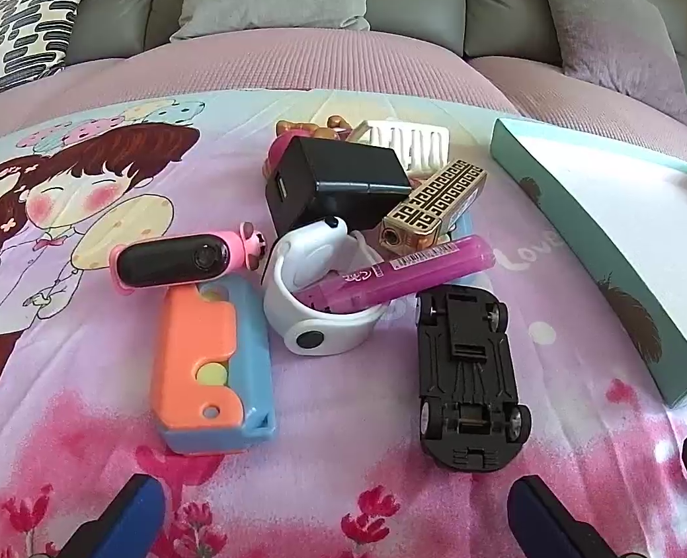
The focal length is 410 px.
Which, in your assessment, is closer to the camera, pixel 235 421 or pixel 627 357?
pixel 235 421

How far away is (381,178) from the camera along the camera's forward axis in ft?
0.551

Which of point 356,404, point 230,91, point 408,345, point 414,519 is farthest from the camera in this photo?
point 230,91

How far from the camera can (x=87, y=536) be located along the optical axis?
0.063m

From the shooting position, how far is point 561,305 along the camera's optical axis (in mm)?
180

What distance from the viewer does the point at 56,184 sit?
246 millimetres

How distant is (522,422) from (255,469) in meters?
0.085

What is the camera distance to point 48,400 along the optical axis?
4.95 inches

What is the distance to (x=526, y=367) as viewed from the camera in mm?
152

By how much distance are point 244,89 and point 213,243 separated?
0.319 meters

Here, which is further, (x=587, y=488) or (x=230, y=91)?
(x=230, y=91)

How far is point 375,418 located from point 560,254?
0.152 metres

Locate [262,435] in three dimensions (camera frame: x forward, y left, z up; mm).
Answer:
(116, 25, -47)

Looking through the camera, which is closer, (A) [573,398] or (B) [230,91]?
(A) [573,398]

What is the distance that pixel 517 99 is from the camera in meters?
0.569

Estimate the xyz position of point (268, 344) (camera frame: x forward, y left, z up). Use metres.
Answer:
(0.142, 0.027, -0.023)

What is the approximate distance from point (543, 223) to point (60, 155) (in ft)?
1.231

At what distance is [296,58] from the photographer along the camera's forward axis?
1.662 feet

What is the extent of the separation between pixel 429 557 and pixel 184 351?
10.2 centimetres

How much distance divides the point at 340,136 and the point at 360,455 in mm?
183

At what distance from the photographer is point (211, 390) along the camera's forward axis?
0.382ft

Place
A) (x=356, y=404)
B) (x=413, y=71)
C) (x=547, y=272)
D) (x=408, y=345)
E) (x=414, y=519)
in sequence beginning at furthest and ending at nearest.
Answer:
1. (x=413, y=71)
2. (x=547, y=272)
3. (x=408, y=345)
4. (x=356, y=404)
5. (x=414, y=519)

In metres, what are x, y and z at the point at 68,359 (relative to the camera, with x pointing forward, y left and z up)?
(0.141, 0.116, -0.029)
